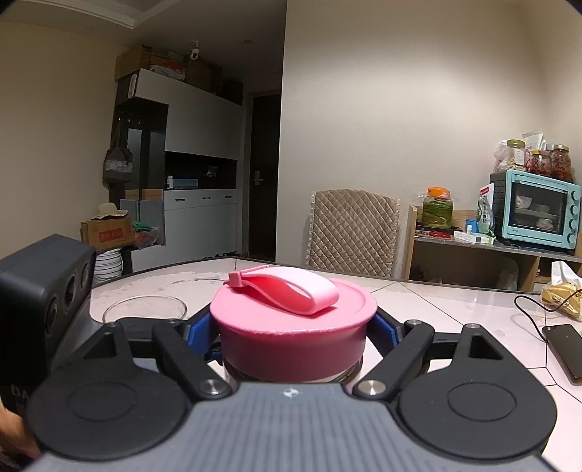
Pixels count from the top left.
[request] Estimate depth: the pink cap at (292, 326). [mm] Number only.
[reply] 103
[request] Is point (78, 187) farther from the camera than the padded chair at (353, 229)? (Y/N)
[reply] Y
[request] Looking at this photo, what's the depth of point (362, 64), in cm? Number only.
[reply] 117.9
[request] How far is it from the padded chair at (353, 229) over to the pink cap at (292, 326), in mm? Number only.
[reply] 1157
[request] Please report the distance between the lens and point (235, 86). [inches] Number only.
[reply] 109.3
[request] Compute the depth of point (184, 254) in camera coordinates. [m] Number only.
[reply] 2.388
